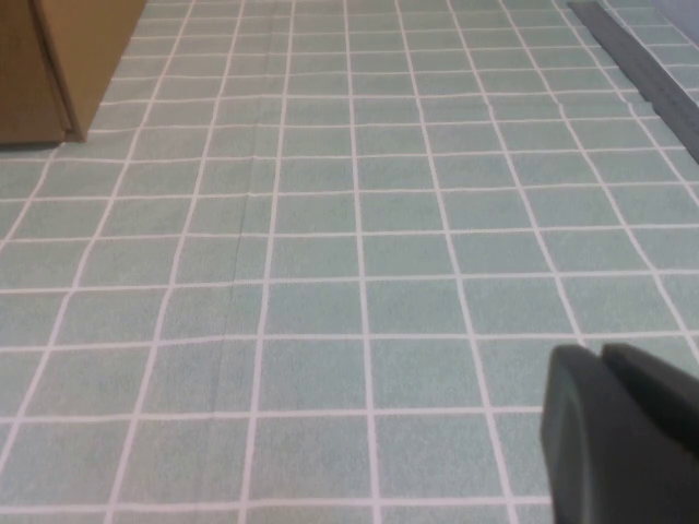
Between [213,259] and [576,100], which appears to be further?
[576,100]

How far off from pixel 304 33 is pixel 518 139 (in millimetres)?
236

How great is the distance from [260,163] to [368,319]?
0.508ft

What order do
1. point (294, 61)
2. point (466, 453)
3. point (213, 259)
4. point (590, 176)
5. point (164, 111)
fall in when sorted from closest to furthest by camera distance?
point (466, 453) < point (213, 259) < point (590, 176) < point (164, 111) < point (294, 61)

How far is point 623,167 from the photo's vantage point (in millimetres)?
415

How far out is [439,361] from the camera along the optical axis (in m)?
0.295

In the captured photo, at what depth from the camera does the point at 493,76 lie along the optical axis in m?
0.511

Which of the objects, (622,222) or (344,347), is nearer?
(344,347)

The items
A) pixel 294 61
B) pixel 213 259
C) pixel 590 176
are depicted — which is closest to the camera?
pixel 213 259

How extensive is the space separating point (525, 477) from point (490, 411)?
0.104 ft

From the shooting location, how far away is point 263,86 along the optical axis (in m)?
0.502

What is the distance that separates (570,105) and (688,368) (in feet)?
0.810

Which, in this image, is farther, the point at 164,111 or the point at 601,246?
the point at 164,111

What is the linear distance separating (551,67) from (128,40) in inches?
13.79

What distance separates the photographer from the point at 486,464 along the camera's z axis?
0.842 ft

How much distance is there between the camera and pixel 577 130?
0.449 meters

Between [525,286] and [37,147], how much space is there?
322 mm

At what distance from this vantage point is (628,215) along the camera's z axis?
0.377m

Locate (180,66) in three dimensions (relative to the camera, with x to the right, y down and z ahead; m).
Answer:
(-0.127, -0.169, 0.530)

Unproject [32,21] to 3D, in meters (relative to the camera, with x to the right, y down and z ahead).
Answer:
(-0.181, -0.151, 0.392)

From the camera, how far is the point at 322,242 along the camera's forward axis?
0.359 metres

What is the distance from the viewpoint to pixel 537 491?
0.813ft

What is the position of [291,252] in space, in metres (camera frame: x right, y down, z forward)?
(-0.026, -0.013, 0.353)
